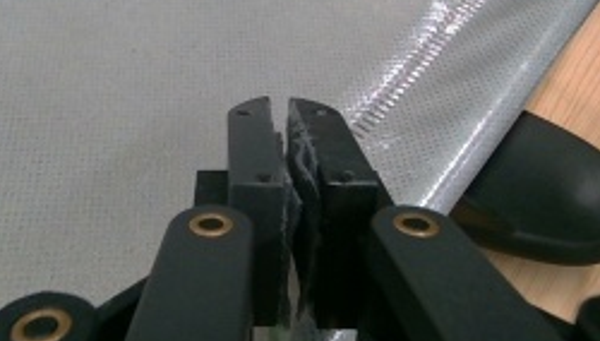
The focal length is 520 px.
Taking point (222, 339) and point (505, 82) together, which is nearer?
point (222, 339)

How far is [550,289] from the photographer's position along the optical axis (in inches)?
13.00

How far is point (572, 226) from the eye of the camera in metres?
0.302

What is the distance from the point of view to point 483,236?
0.963 ft

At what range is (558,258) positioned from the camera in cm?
30.0

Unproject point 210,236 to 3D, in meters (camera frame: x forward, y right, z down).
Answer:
(0.071, -0.012, 0.009)

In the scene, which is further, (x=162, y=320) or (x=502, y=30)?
(x=502, y=30)

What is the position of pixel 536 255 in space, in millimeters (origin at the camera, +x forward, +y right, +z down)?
(299, 124, 44)

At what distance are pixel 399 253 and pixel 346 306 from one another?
0.022m

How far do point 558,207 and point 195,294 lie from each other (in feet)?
0.947

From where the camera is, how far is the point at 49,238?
0.418 ft

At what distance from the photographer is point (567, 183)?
1.033 feet

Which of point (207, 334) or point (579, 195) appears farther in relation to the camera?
point (579, 195)

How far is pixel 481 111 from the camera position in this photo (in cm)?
12.6

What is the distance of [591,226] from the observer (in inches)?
11.99

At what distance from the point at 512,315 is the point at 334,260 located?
0.029 m
